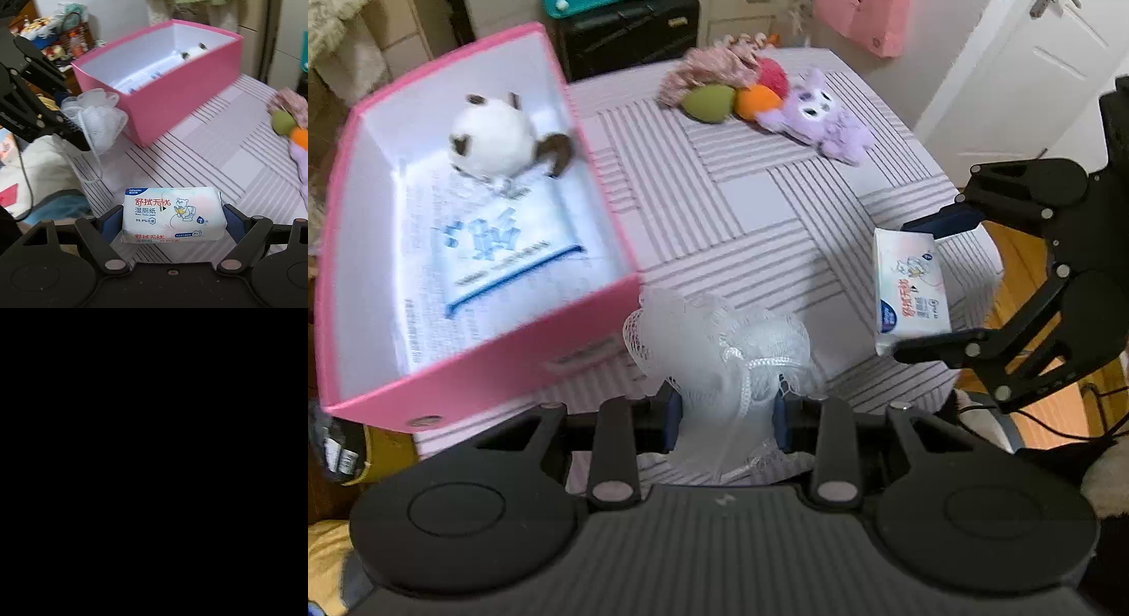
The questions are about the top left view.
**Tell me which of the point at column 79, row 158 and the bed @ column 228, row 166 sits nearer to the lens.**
The bed @ column 228, row 166.

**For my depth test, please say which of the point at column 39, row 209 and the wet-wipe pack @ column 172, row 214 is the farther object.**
The point at column 39, row 209.

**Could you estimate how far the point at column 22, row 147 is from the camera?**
~73.4 cm.

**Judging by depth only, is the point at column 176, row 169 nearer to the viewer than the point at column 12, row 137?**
Yep.

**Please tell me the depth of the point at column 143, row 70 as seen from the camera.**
~45.3 cm.

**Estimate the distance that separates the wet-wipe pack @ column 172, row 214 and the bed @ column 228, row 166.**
~16.2 cm.

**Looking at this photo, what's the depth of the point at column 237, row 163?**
~26.6 cm.

